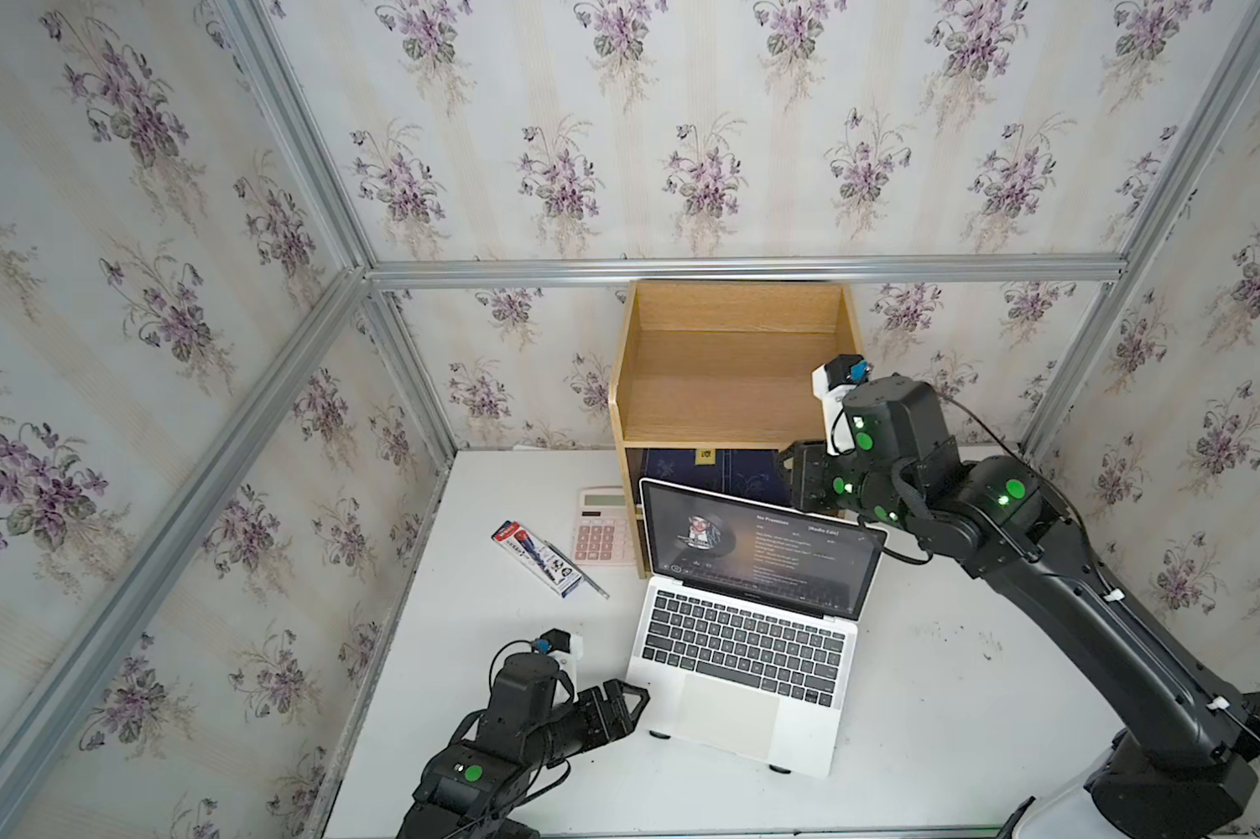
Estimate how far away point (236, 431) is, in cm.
70.1
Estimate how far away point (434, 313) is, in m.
1.049
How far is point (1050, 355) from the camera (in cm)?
112.6
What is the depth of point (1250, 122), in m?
0.780
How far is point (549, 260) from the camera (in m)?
0.977
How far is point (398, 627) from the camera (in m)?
0.985
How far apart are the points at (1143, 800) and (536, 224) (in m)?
1.000
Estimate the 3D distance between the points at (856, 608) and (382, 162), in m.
0.900
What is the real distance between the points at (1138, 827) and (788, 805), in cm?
45.6
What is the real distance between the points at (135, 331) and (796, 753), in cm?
88.0
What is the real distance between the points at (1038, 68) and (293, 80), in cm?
94.9
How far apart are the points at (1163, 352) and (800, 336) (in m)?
0.553
